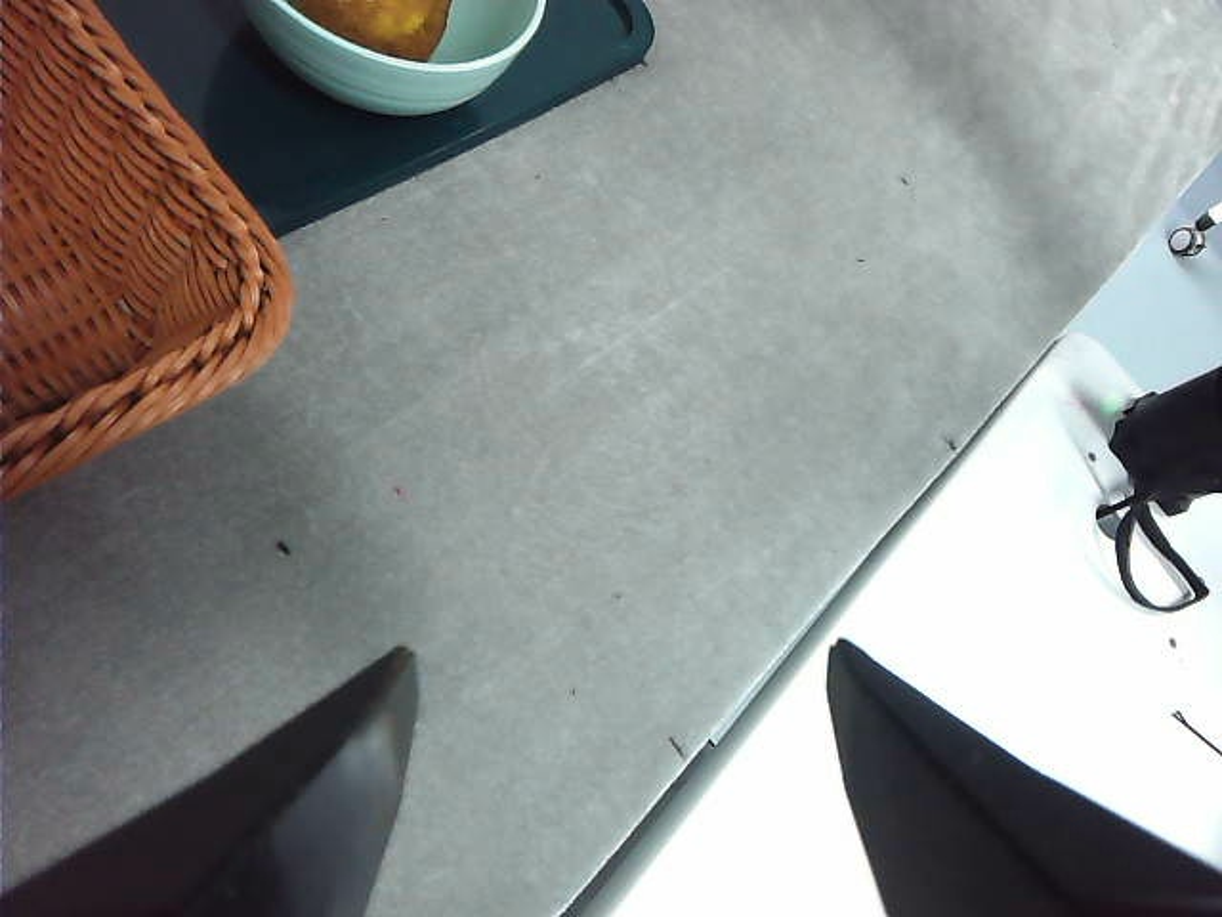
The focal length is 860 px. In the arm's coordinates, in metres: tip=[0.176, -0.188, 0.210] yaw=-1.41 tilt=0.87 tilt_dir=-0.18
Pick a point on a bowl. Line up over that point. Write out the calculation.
Bowl: at (411, 79)
Where the gripper would land: (413, 788)
Offset right in the image ≈ -0.035 m
Offset up in the image ≈ 0.236 m
Image right, in the arm's axes = (cos(yaw), sin(yaw)) = (cos(-1.41), sin(-1.41)) = (0.160, -0.987)
Image up, in the arm's axes = (-sin(yaw), cos(yaw)) = (0.987, 0.160)
Move = offset right · image right + offset up · image up = -0.035 · (0.160, -0.987) + 0.236 · (0.987, 0.160) = (0.227, 0.072) m
Target = tip + move = (0.176, -0.188) + (0.227, 0.072) = (0.403, -0.116) m
Length of the move = √(0.227² + 0.072²) = 0.238 m
Lined up already (within 0.02 m)? 0.238 ≥ 0.02, so no
